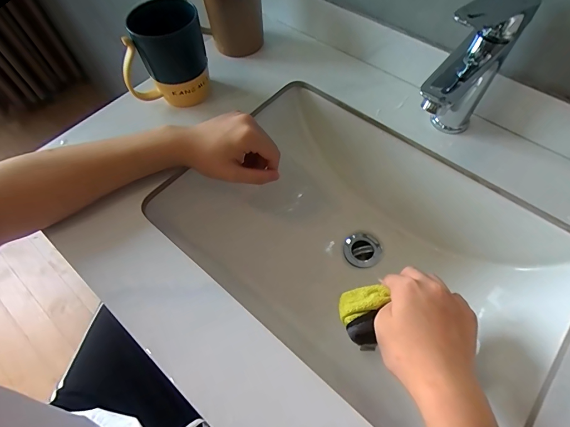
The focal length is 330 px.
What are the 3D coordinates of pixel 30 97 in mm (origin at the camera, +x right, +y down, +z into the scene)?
(-1490, -677, 1963)

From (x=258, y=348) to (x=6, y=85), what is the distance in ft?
7.83

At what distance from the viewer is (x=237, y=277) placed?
455mm

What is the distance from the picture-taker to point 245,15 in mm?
523

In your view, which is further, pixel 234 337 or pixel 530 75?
pixel 530 75

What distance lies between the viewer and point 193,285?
352mm

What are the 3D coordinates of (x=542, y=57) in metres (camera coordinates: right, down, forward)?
(0.287, -0.173, 0.375)

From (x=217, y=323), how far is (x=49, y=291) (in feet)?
4.28

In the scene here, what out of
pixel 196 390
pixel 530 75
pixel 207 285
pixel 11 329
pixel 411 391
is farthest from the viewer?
pixel 11 329

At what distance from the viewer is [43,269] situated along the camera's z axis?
1.33 meters

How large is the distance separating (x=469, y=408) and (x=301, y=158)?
38.5cm

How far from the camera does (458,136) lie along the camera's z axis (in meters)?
0.44

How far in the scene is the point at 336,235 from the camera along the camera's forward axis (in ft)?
1.74

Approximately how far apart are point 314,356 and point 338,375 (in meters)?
0.04

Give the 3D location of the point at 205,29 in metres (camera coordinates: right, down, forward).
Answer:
(-0.121, -0.278, 0.510)

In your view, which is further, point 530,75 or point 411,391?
point 530,75

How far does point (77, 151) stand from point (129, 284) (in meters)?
0.17

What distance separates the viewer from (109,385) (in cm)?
61.7

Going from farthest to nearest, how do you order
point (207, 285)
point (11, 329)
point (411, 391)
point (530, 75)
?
1. point (11, 329)
2. point (530, 75)
3. point (207, 285)
4. point (411, 391)

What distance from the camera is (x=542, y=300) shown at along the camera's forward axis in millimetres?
382

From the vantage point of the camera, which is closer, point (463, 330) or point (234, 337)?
point (463, 330)

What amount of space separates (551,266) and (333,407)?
1.037ft

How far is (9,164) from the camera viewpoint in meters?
0.37
